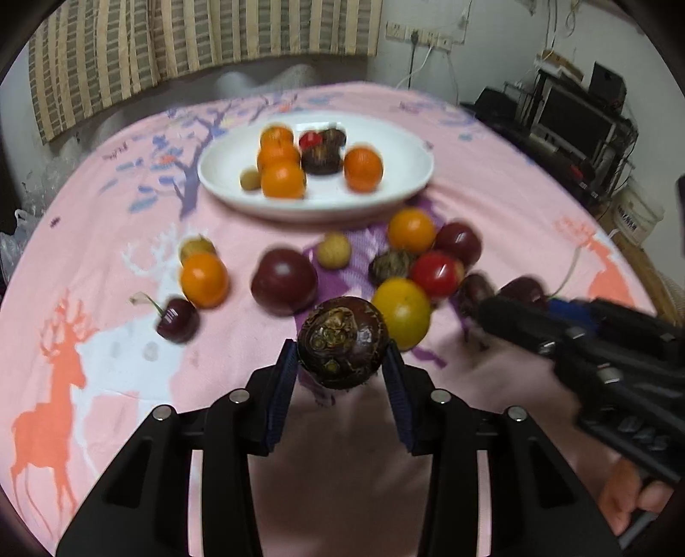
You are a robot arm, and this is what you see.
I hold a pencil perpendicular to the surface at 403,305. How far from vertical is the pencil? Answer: Approximately 13°
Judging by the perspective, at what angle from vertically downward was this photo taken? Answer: Approximately 38°
